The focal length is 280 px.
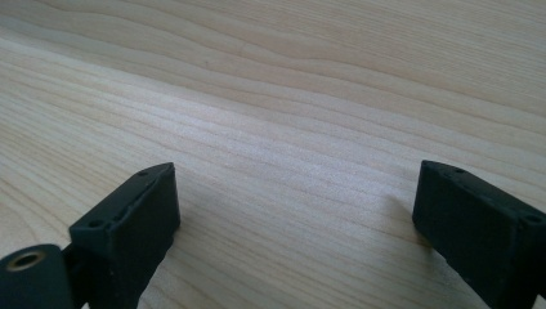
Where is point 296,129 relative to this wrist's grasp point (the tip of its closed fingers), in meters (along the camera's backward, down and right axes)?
(-0.004, -0.019, 0.001)

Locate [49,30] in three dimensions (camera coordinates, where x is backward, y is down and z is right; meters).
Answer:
(-0.143, -0.064, -0.114)

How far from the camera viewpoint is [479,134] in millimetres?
116

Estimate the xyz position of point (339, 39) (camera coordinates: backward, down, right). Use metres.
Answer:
(-0.141, -0.059, 0.034)

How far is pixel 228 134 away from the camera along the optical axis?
115 millimetres

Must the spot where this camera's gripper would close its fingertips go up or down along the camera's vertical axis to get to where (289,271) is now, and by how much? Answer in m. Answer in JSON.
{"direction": "down", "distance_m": 0.030}

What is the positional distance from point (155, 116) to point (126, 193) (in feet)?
0.200

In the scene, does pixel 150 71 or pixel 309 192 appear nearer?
pixel 309 192

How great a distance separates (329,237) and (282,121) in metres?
0.050

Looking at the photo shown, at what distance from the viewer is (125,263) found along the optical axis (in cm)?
5.6

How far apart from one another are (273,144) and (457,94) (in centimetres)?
8.8

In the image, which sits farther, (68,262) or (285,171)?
(285,171)

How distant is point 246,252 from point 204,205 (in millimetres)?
23

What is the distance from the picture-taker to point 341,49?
5.43 inches

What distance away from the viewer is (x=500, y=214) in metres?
0.062

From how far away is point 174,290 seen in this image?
88mm

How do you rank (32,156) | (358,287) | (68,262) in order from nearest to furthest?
(68,262) < (358,287) < (32,156)

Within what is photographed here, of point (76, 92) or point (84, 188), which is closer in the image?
point (84, 188)

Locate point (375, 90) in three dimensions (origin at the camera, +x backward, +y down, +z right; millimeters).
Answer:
(-126, -29, 47)

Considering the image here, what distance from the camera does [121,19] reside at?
0.147 meters

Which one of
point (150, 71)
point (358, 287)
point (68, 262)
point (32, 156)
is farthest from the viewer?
point (150, 71)

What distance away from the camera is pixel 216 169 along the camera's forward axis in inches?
4.23

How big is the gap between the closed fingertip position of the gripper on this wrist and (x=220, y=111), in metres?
0.042

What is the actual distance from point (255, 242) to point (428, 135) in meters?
0.082

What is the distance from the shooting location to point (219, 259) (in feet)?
0.303

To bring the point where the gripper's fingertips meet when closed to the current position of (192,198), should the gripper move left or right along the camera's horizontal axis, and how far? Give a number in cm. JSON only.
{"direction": "left", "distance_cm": 3.8}

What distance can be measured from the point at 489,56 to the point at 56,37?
0.712 feet
